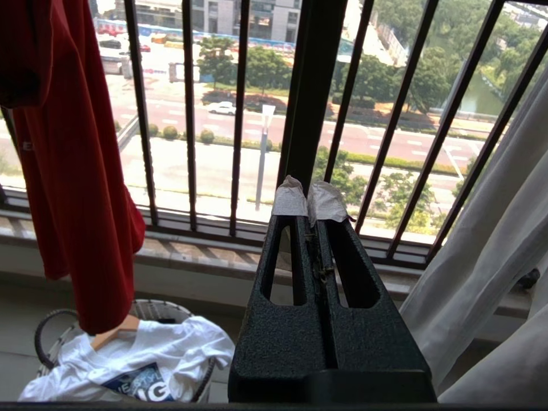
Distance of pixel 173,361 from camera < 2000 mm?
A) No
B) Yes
B)

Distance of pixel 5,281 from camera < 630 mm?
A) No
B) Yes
A)

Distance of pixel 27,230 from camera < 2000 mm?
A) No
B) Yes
B)

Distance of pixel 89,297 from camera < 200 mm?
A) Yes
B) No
B)

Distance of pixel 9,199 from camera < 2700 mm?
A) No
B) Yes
B)

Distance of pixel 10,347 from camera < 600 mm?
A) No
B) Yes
A)

